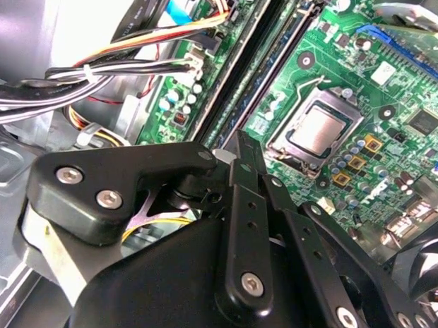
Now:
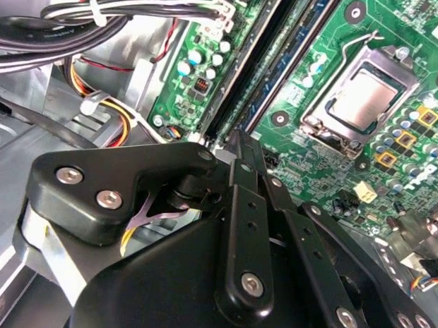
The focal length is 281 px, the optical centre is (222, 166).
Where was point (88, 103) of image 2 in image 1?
[84, 135]
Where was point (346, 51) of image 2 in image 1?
[300, 91]
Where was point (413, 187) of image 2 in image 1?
[368, 202]
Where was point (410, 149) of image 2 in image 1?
[363, 170]
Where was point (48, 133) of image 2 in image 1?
hidden
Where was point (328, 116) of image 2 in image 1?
[289, 143]
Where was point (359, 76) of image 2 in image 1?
[313, 111]
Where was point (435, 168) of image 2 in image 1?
[385, 186]
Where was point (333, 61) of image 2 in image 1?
[291, 98]
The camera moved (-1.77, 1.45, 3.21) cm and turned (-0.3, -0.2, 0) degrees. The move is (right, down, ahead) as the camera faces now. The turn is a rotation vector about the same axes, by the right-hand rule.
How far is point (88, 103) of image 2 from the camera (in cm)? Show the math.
Same point in image 1: (84, 135)
Lens distortion: small
Corrected for the turn = (84, 135) rotated by (0.3, 0.2, 0) degrees = (85, 134)
Shift in y = 134 - 103 = 31 px
Pixels from centre = 134 - 166 = -32 px
Depth = (focal length * move down - pixels from centre * move ahead) / shift = (281 * 1.45 - (-32) * 3.21) / 31 = (407.45 - (-102.72)) / 31 = 510.17 / 31 = 16.5 cm
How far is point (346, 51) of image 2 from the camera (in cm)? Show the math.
Same point in image 1: (300, 91)
Lens distortion: small
Corrected for the turn = (300, 91) rotated by (0.3, 0.2, 0) degrees = (301, 89)
Shift in x = 301 - 346 = -45 px
Pixels from centre = 301 - 222 = 79 px
Depth = (focal length * move right - pixels from centre * move ahead) / shift = (281 * (-1.77) - 79 * 3.21) / (-45) = (-497.37 - 253.59) / (-45) = -750.96 / (-45) = 16.7 cm
